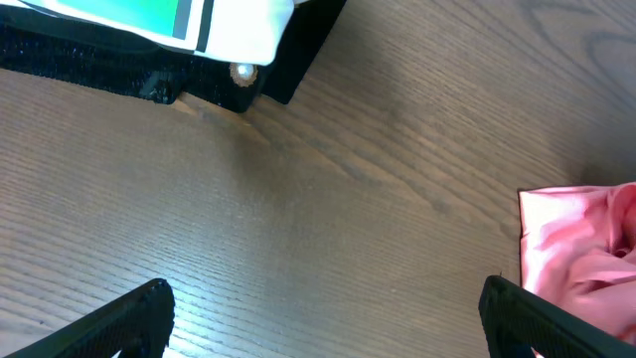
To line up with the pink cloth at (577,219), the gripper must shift right.
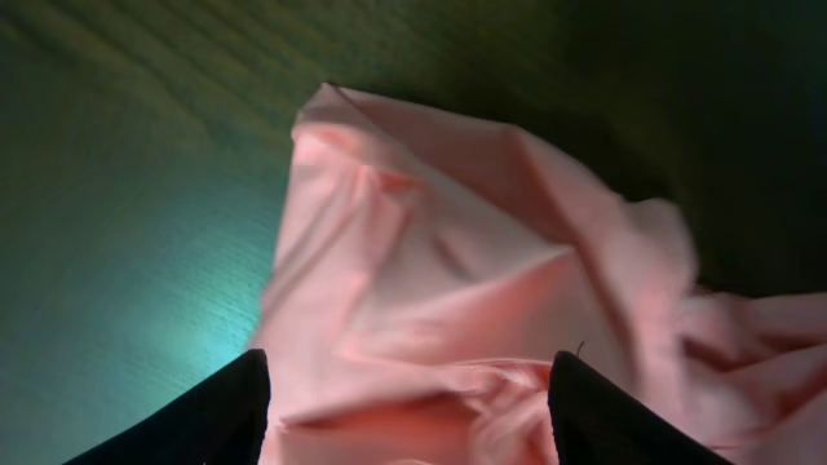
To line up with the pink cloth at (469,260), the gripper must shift right.
